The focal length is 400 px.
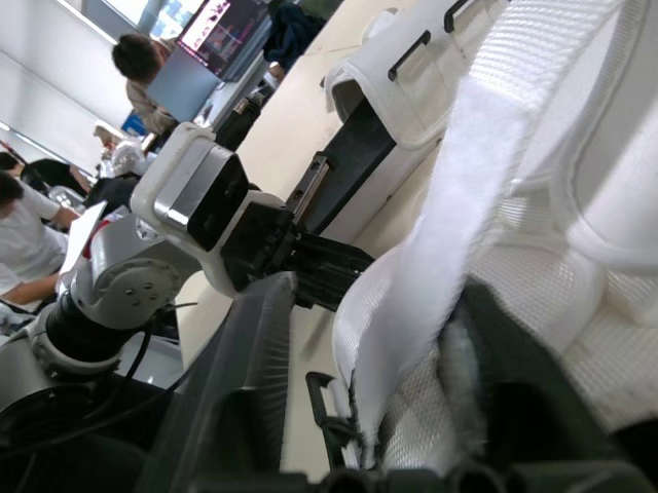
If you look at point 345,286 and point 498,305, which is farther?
point 345,286

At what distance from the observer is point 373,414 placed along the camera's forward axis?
0.088 metres

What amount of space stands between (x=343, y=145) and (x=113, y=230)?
15.8 centimetres

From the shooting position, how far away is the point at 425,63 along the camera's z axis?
22.2cm

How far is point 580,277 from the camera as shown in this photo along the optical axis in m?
0.097

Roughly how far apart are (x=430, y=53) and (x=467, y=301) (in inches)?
7.58

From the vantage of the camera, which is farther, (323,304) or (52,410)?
(52,410)

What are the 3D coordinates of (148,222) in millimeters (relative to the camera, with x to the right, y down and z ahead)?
(-75, -11, 168)

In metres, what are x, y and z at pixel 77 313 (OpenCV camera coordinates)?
(-0.158, 0.040, 0.252)

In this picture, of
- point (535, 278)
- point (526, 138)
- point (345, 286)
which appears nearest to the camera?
point (526, 138)

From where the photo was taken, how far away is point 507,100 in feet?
0.211

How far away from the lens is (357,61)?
0.255 metres

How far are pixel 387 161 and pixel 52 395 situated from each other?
0.271 metres

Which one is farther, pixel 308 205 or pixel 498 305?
pixel 308 205

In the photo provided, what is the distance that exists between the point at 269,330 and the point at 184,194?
0.107 meters

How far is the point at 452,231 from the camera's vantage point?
0.067m

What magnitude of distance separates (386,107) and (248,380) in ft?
0.668

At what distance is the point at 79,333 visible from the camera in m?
0.259

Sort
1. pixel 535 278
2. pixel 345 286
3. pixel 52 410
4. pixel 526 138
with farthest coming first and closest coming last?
1. pixel 52 410
2. pixel 345 286
3. pixel 535 278
4. pixel 526 138

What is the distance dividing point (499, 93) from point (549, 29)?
0.013 meters

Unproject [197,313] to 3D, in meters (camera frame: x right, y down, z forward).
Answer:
(-0.121, 0.059, 0.371)

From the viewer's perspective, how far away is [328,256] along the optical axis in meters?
0.195

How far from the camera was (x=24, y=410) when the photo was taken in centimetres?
26.0
